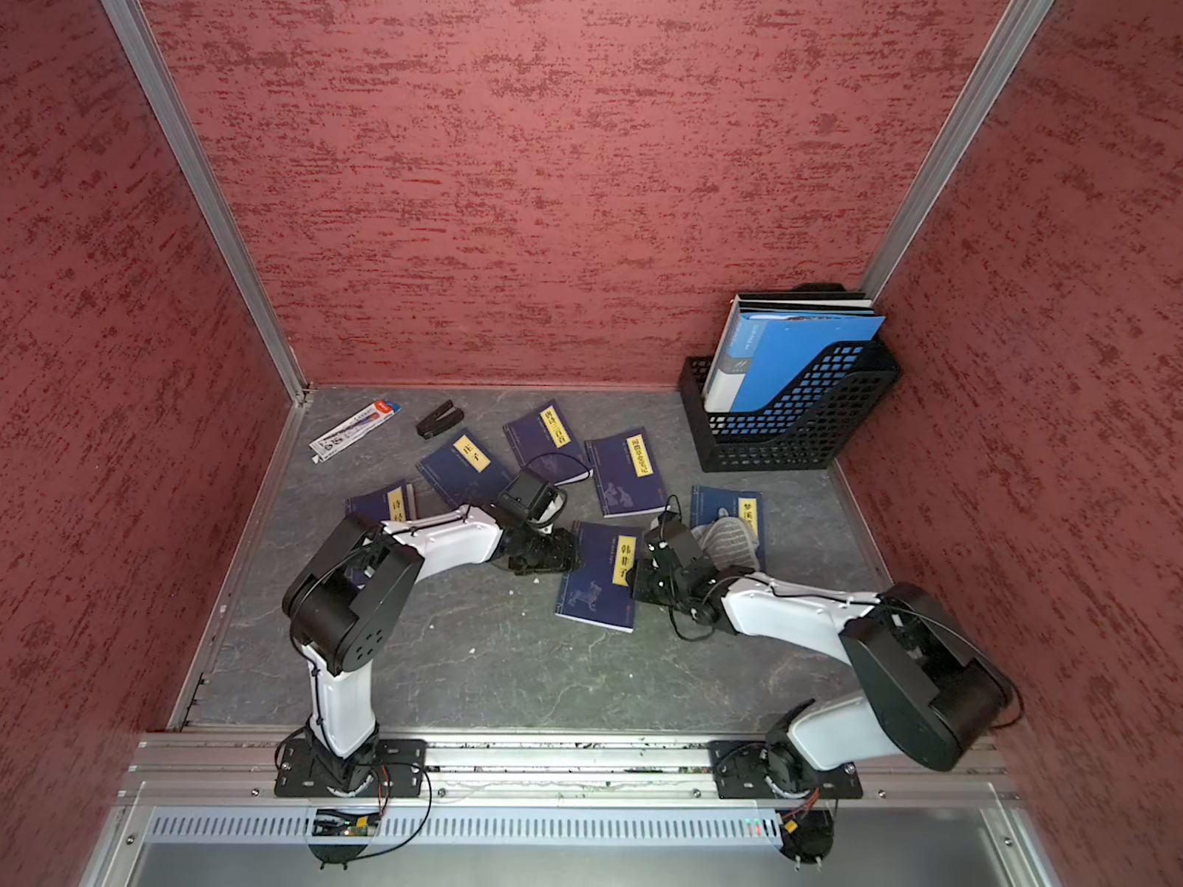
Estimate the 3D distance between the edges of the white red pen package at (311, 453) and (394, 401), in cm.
20.7
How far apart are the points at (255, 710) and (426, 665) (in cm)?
26.0
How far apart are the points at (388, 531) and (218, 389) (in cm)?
62.0
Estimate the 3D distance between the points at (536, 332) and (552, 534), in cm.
47.3
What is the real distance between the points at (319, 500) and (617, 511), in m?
0.58
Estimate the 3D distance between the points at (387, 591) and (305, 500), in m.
0.63
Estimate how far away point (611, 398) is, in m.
1.22
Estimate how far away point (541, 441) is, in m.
1.12
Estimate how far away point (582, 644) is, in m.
0.87
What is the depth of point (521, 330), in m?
1.14
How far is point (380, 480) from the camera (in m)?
1.07
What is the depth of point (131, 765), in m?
0.76
